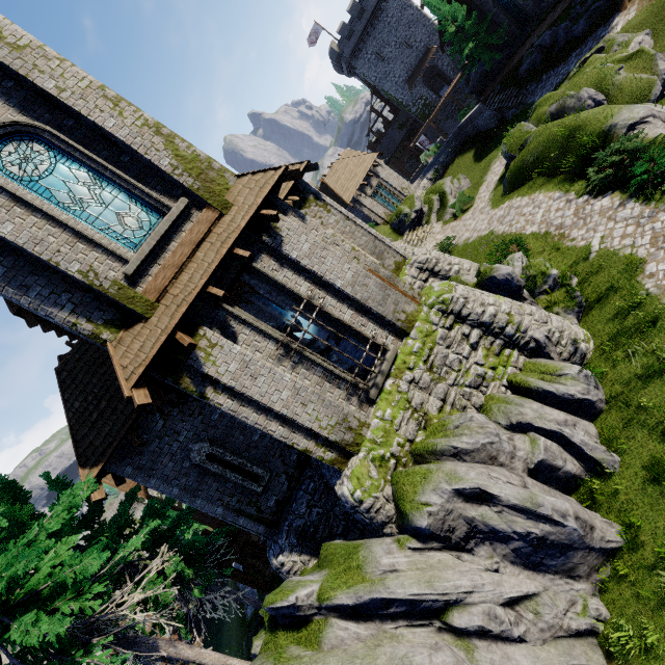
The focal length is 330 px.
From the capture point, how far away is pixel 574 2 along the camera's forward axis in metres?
24.2

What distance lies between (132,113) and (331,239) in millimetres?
6249

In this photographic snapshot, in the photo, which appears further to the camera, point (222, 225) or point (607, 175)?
point (607, 175)

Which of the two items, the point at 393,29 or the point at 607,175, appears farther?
the point at 393,29

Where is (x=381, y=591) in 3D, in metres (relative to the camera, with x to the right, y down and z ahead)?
(1.04, 5.45, 6.99)

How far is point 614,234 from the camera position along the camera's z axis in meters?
11.9

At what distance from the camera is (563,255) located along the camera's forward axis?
13312 millimetres

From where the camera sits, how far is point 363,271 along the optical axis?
9969mm

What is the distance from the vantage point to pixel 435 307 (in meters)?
10.2

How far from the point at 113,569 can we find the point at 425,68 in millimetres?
62061

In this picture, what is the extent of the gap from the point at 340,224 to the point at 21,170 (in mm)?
9624

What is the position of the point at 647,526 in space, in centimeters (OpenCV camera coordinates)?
(680, 418, 717)

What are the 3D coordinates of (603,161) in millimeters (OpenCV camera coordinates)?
(11162, -7048, 13711)

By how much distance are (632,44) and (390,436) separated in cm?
2644

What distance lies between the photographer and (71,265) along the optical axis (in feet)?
24.3

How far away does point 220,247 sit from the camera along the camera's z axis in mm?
8555

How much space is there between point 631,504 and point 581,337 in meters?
4.81

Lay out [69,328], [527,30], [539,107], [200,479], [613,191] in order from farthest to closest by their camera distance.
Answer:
1. [527,30]
2. [539,107]
3. [613,191]
4. [200,479]
5. [69,328]

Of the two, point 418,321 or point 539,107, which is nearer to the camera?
point 418,321

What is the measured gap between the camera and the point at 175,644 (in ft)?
24.2

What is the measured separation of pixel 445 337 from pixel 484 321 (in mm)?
1346

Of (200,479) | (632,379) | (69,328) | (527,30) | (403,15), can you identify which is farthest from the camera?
(403,15)

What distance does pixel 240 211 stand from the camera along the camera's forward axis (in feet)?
29.3
